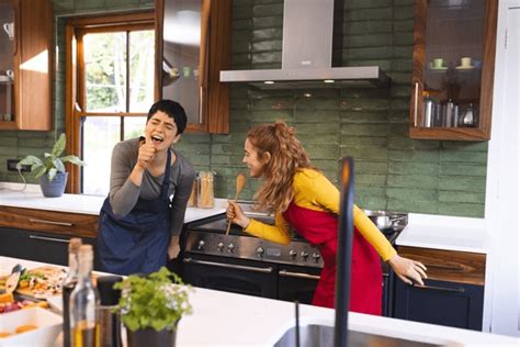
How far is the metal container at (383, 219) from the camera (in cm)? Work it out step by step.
Endpoints: (364, 212), (407, 214)
Real size ≈ 25.6 cm
Size in pixels = sqrt((407 - 364)^2 + (214 - 212)^2) = 43 px
Focal length ≈ 520 px
Distance from the camera = focal length * real size / size in pixels = 520 * 25.6 / 43 = 309.6 cm
